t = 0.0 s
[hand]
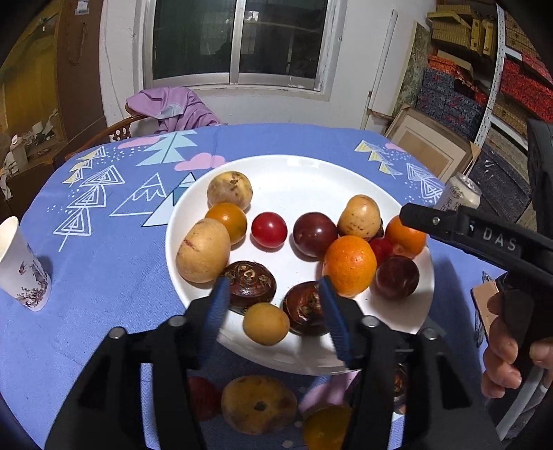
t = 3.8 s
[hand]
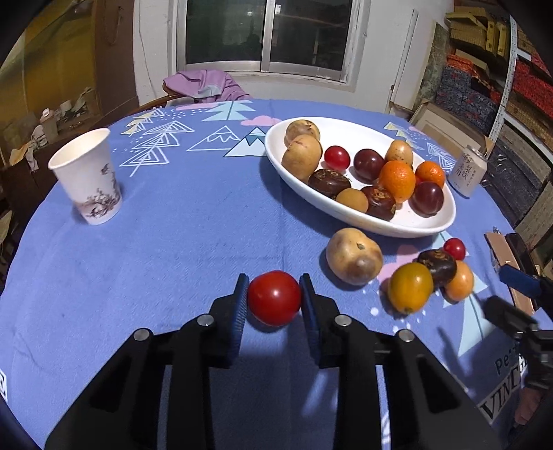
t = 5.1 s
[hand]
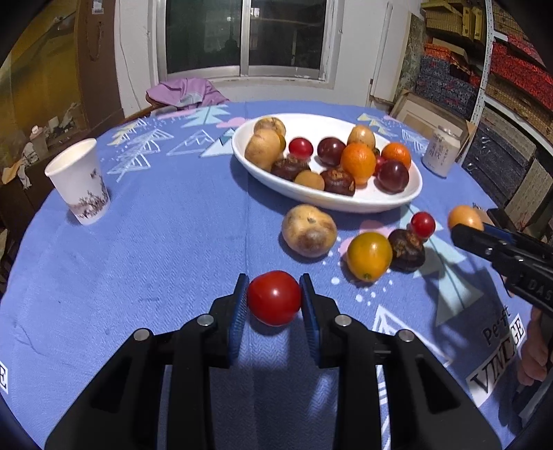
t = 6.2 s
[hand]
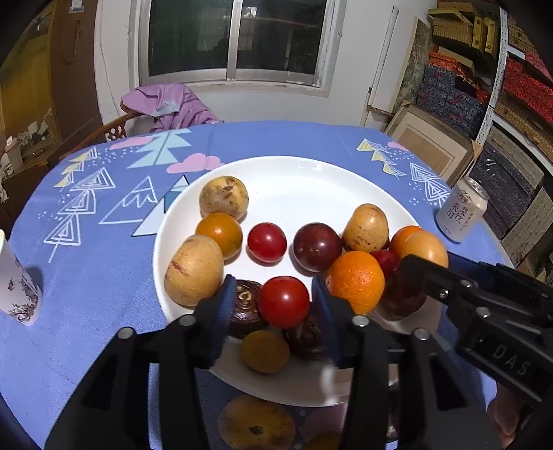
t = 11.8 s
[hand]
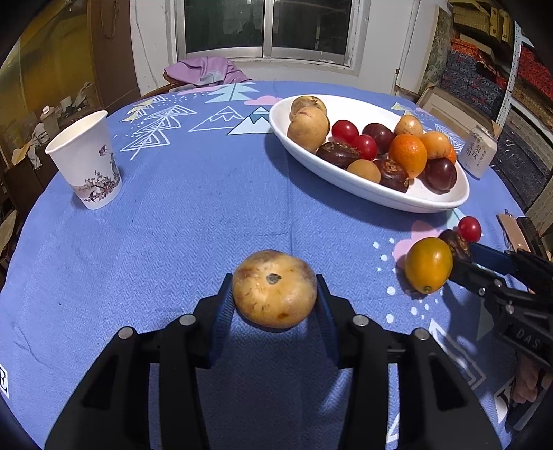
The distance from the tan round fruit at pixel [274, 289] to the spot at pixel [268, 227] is 7 cm.
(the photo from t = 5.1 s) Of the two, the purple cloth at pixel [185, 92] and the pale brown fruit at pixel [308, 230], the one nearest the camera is the pale brown fruit.
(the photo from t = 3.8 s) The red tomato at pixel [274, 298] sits 11 cm from the camera.
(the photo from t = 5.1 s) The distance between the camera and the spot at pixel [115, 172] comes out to 26 cm.
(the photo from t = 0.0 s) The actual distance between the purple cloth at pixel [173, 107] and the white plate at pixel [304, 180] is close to 80 cm.
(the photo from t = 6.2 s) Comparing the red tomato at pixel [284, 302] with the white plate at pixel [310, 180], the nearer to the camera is the red tomato.
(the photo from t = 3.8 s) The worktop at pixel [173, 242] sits 17 cm from the camera.
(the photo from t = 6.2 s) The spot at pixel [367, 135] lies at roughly 45 cm from the camera.
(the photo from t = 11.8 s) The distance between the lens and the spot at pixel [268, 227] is 16 cm.
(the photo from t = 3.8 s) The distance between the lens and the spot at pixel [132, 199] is 20 cm.
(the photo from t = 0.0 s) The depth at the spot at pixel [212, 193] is 19 cm.
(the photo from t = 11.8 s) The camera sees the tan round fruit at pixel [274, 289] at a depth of 10 cm.
